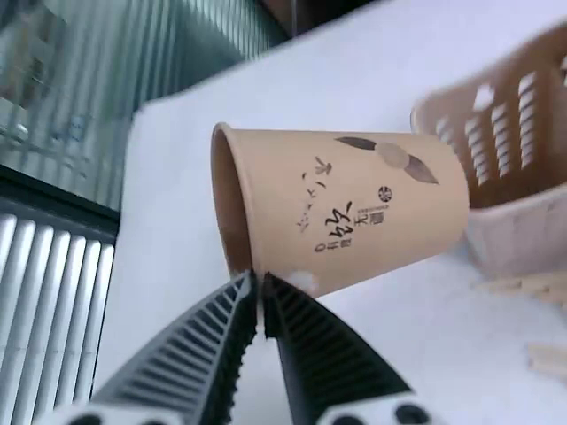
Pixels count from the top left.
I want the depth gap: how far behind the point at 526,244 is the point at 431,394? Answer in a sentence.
The gap is 7 centimetres.
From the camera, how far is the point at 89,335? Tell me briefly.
Roughly 52 centimetres.
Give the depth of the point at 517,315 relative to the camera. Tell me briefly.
Roughly 29 centimetres from the viewpoint.
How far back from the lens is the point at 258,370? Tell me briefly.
Around 38 centimetres.
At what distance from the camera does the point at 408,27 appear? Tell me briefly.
41 centimetres, roughly.
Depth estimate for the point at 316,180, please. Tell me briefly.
Estimated at 14 centimetres.
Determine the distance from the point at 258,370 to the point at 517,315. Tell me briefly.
Somewhere around 23 centimetres.
